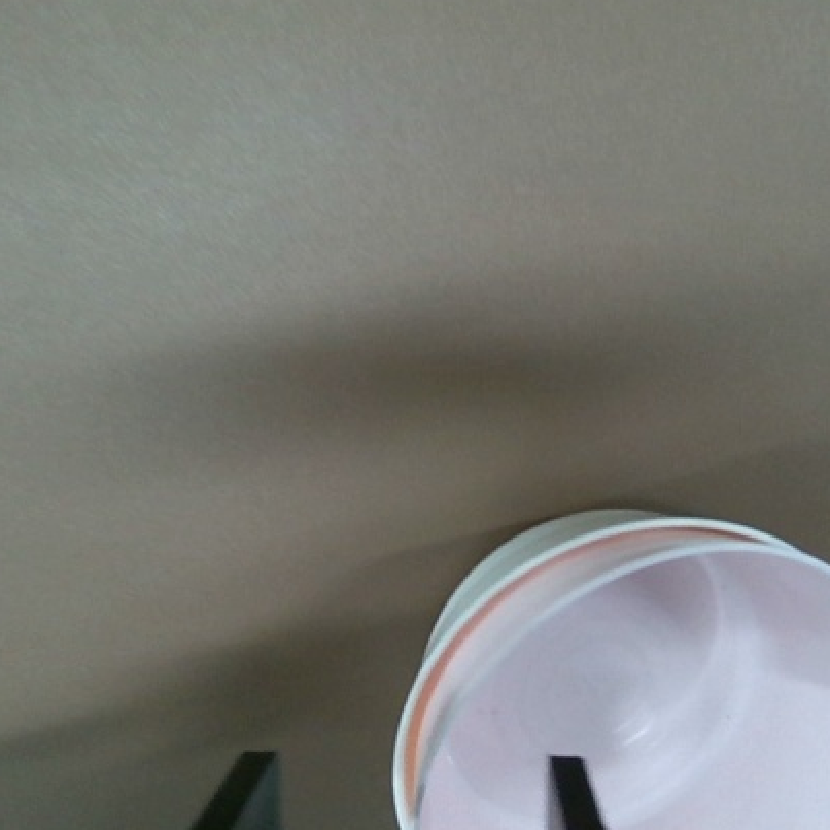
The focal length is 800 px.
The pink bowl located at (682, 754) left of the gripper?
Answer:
Nope.
